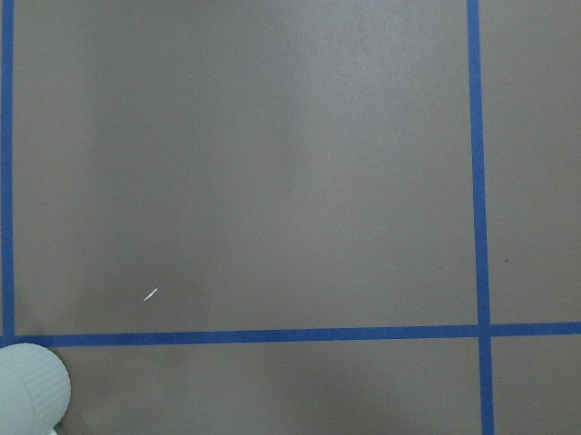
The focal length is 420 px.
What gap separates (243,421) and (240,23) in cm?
33.3

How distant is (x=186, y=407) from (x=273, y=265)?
0.136 meters

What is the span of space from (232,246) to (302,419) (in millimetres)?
153

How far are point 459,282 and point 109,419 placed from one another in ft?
1.014

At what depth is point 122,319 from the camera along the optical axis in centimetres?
34.7

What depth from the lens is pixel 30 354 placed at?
1.071 feet

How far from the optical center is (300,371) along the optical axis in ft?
1.128

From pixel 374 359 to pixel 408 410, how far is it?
49 mm

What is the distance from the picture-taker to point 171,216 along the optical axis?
35.1 centimetres

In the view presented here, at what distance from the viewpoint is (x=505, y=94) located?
1.155 ft

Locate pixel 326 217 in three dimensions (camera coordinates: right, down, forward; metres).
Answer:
(0.029, 0.001, 0.349)

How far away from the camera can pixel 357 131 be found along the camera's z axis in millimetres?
352

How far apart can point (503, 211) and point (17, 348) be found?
16.03 inches

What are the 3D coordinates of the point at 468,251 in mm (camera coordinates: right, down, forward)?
(146, 29, 347)

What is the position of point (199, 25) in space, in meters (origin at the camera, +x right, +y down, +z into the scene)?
(-0.079, -0.163, 0.358)

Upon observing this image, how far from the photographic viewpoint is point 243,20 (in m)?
0.357

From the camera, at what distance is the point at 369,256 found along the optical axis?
0.347m

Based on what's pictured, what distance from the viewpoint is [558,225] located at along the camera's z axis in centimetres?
34.7
